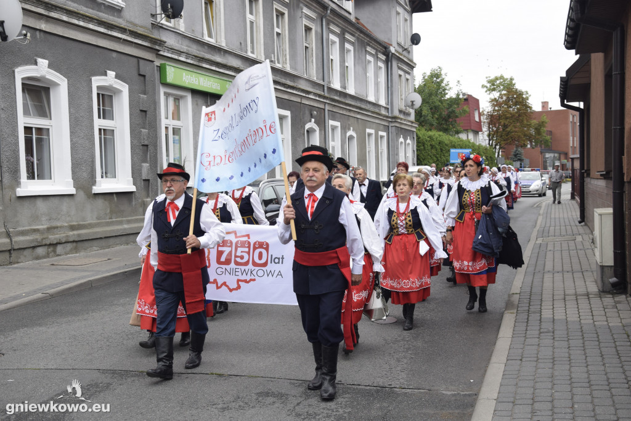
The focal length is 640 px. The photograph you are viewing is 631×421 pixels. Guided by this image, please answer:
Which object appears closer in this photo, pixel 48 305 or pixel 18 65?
pixel 48 305

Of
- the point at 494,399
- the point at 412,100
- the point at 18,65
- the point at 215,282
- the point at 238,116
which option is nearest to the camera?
the point at 494,399

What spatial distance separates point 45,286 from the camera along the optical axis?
9.41 metres

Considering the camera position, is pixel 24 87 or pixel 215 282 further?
pixel 24 87

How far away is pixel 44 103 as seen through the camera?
13.0 meters

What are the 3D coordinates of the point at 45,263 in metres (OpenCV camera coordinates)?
(-4.98, 0.98, 11.79)

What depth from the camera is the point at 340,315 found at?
4.91m

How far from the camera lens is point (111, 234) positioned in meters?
14.2

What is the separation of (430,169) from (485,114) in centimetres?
4628

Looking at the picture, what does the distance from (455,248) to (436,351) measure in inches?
85.9

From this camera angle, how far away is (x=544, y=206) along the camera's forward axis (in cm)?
2925

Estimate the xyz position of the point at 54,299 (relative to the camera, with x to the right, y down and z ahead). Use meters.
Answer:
(-3.65, 1.24, 8.91)

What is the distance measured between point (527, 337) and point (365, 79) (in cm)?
2812

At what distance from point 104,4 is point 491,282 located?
1081 centimetres

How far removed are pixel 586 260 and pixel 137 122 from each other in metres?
10.5

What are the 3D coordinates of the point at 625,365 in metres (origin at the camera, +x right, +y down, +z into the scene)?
(2.51, 1.26, 5.16)

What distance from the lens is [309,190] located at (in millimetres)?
4988

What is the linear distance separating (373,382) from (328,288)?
956 mm

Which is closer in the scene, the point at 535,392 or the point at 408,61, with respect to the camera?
the point at 535,392

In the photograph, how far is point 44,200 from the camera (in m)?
12.6

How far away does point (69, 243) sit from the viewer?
1298cm

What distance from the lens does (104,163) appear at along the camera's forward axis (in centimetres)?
1477

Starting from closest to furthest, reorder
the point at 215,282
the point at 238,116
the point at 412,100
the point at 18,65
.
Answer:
the point at 238,116, the point at 215,282, the point at 18,65, the point at 412,100
